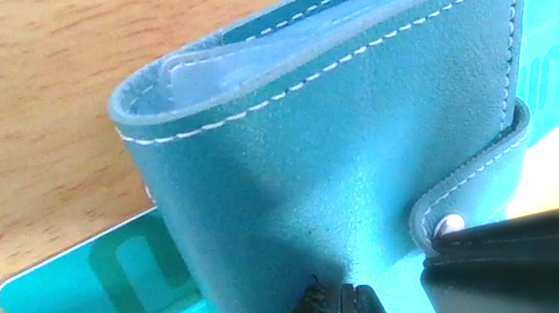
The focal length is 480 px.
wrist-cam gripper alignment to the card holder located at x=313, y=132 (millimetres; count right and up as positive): [-4, 42]
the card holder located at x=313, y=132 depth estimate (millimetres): 72
